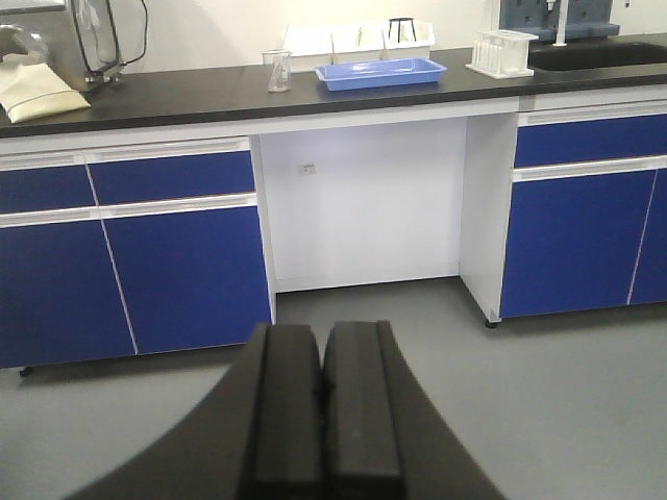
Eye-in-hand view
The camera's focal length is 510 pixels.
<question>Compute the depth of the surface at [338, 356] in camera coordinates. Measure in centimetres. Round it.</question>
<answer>10 centimetres</answer>
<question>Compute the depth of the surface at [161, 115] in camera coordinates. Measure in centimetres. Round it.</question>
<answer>118 centimetres</answer>
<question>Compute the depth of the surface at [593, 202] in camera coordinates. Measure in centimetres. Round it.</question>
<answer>137 centimetres</answer>
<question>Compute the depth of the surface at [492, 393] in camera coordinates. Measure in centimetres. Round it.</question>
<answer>134 centimetres</answer>
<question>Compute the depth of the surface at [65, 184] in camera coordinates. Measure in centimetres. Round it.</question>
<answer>123 centimetres</answer>
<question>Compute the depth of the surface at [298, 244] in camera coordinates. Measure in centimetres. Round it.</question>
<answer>174 centimetres</answer>
